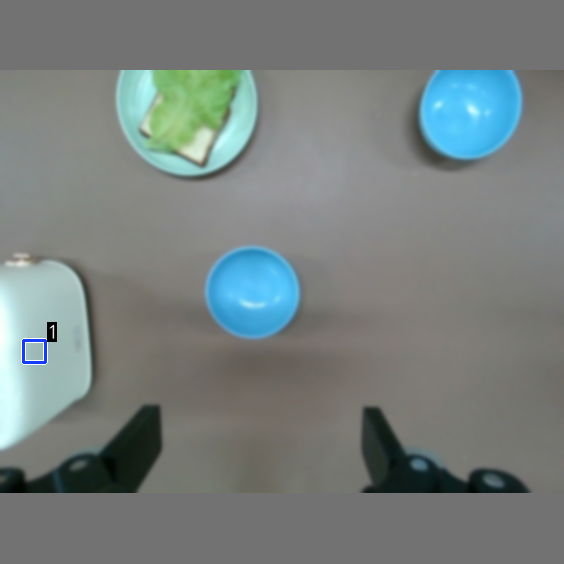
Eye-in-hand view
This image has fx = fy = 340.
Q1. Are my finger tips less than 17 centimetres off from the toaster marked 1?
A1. No.

